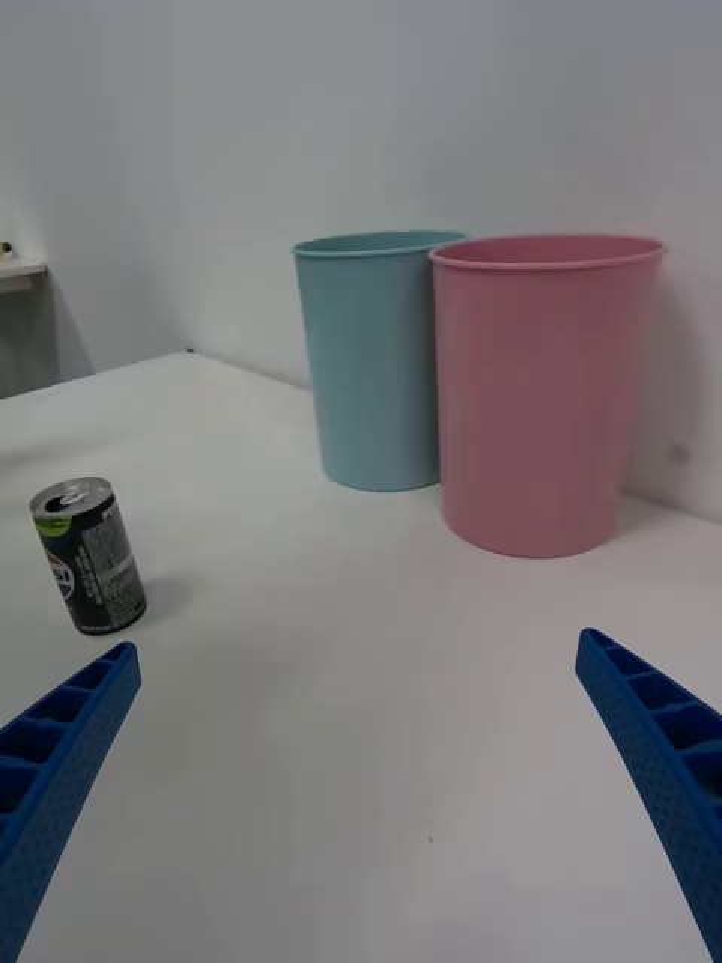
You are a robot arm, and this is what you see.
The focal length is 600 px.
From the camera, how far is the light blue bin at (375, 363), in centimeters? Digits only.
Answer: 51.7
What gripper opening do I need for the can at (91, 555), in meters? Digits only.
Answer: 0.052
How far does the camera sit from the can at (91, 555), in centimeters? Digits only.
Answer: 38.7
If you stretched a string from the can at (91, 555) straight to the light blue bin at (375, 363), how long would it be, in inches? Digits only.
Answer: 10.9
